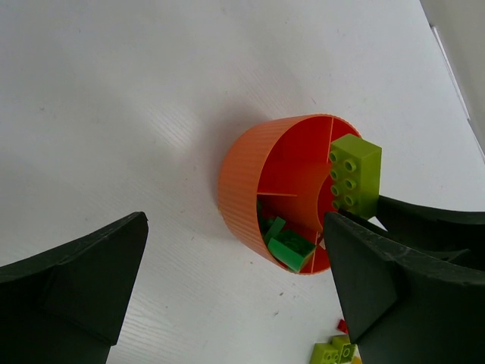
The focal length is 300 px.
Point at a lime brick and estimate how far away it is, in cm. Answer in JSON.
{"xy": [355, 176], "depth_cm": 21.0}
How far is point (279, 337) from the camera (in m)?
0.394
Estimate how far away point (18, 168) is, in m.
0.230
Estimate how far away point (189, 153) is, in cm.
30.1
